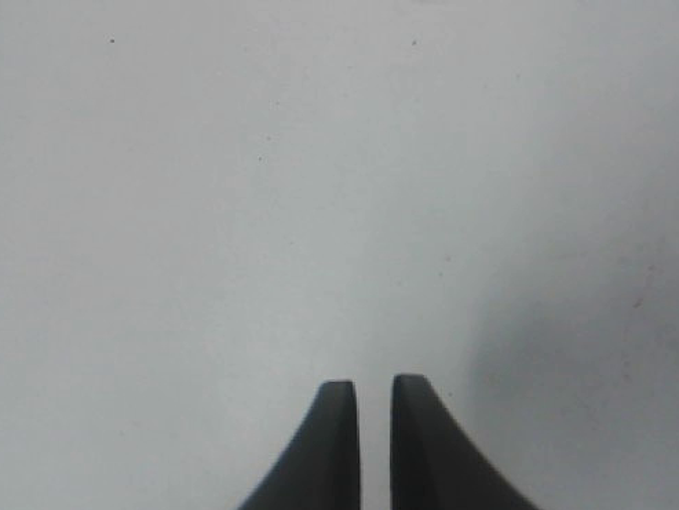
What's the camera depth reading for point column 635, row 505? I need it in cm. ~20.6 cm
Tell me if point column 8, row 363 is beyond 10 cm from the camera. yes
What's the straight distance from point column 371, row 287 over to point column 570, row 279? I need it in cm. ~6.2 cm
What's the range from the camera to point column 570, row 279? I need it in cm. ~21.1 cm
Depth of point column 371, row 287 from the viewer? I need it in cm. ~22.0 cm
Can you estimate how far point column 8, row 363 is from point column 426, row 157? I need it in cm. ~15.5 cm
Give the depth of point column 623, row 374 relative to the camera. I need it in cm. ~20.8 cm
